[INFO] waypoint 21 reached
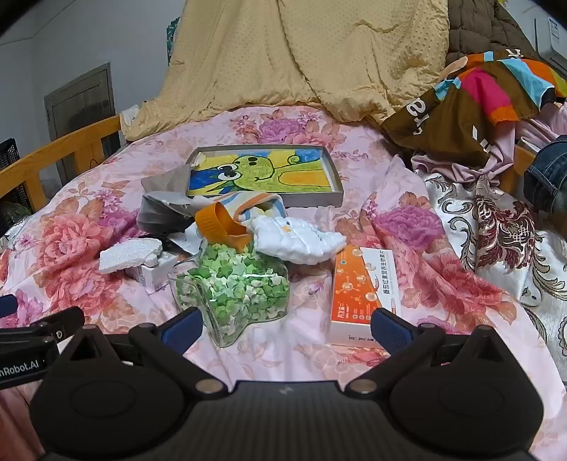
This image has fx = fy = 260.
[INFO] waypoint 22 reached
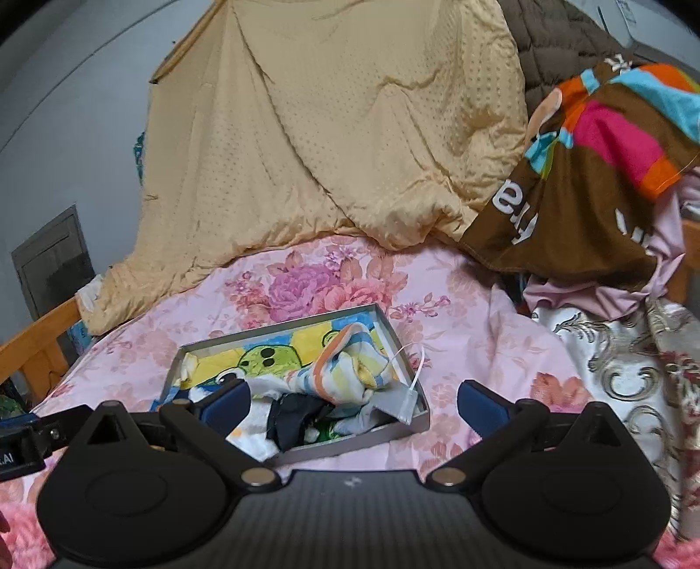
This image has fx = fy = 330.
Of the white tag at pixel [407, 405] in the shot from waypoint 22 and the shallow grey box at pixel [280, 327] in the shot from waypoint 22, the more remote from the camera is the shallow grey box.
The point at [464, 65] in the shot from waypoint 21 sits 458 mm from the camera.
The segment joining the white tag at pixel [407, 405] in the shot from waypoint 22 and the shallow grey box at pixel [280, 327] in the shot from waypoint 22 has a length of 284 mm.
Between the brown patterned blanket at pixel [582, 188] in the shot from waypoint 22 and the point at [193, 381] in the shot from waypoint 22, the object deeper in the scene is the point at [193, 381] in the shot from waypoint 22.
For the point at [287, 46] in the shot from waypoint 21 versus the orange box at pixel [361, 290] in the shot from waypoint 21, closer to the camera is the orange box at pixel [361, 290] in the shot from waypoint 21.
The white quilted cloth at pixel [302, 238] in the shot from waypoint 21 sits 319 mm from the camera.
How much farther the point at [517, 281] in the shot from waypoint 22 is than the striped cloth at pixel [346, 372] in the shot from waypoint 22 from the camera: 187 mm.
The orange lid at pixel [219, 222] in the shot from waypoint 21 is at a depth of 341 mm.
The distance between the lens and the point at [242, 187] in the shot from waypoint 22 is 726 mm.
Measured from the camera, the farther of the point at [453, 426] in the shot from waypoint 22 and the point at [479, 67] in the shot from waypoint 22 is the point at [479, 67] in the shot from waypoint 22.
